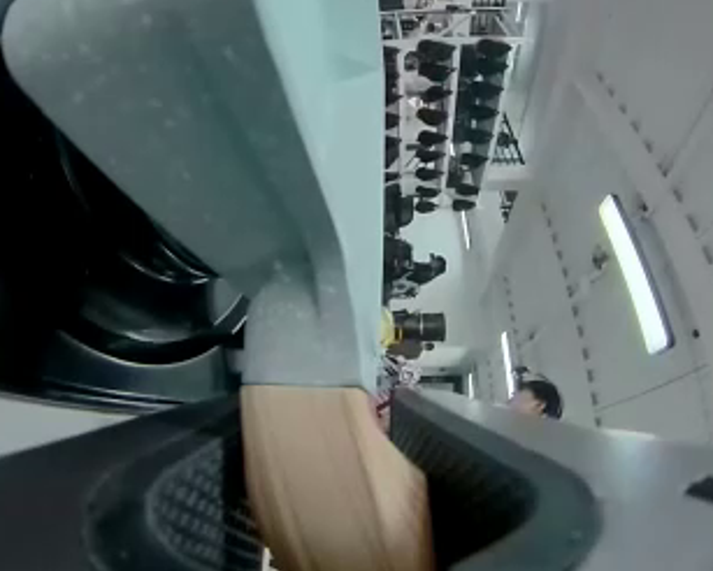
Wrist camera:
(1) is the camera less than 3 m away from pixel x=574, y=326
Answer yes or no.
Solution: no
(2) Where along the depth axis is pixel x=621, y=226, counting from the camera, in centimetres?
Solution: Looking through the camera, pixel x=621, y=226 is about 221.1 cm away.
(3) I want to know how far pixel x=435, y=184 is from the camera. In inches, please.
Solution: The depth of pixel x=435, y=184 is 135.8 in.
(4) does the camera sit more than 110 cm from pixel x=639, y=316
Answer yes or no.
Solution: yes
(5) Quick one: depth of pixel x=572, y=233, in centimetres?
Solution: In this image, the depth of pixel x=572, y=233 is roughly 350.5 cm.
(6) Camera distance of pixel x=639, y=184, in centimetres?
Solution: From the lens, pixel x=639, y=184 is about 218.9 cm away.
